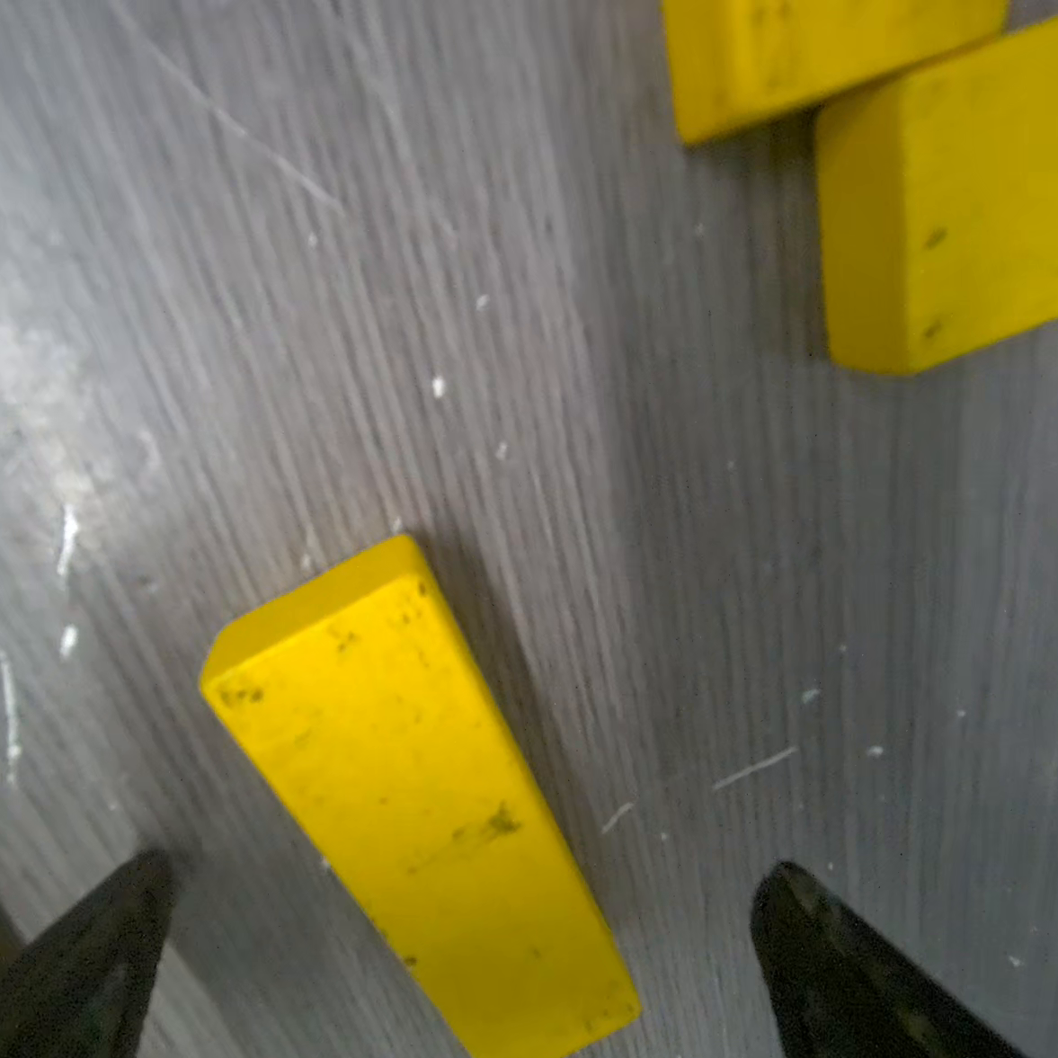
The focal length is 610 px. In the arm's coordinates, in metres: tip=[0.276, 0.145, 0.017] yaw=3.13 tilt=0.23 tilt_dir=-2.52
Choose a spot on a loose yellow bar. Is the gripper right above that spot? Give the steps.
Loose yellow bar: pixel (423, 803)
Spot straight below the gripper: (492, 886)
Offset right in the picture ≈ -0.011 m
Offset up in the picture ≈ 0.026 m
Picture right, in the arm's axes = (cos(yaw), sin(yaw)) = (cos(3.13), sin(3.13)) = (-1.000, 0.012)
Picture up, in the arm's axes = (-sin(yaw), cos(yaw)) = (-0.012, -1.000)
Move = offset right × picture right + offset up × picture up = -0.011 × (-1.000, 0.012) + 0.026 × (-0.012, -1.000) = (0.011, -0.026) m
Goal = tip + move = (0.276, 0.145) + (0.011, -0.026) = (0.287, 0.119) m
Distance to move = √(0.011² + (-0.026)²) = 0.028 m
Lined up (within 0.02 m)? 0.028 ≥ 0.02, so no
